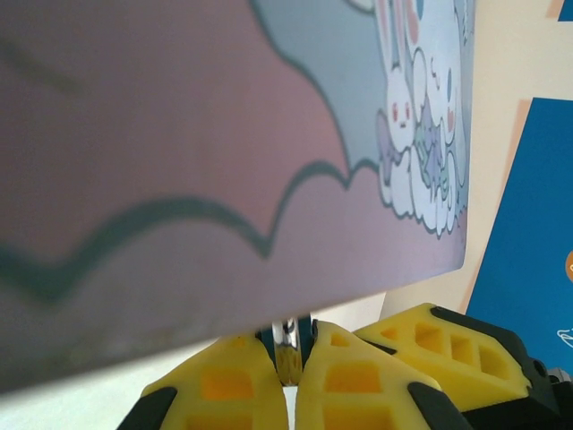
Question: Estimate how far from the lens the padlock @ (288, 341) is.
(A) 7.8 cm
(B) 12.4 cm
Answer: A

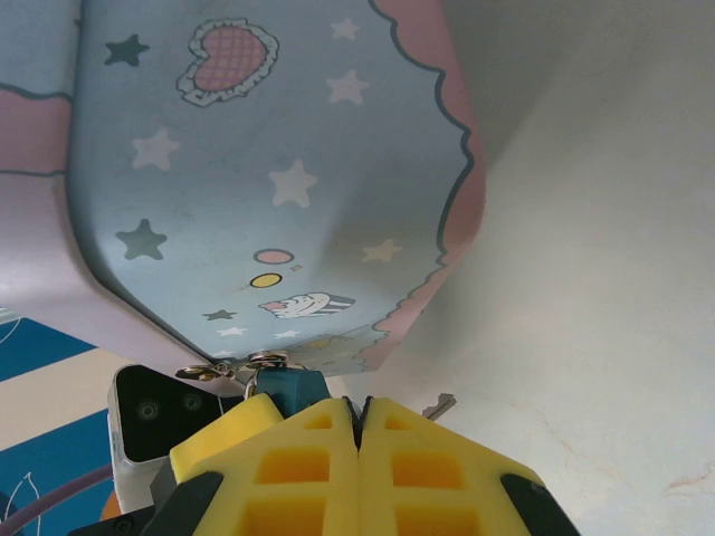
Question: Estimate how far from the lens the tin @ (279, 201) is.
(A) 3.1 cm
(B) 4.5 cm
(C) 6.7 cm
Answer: C

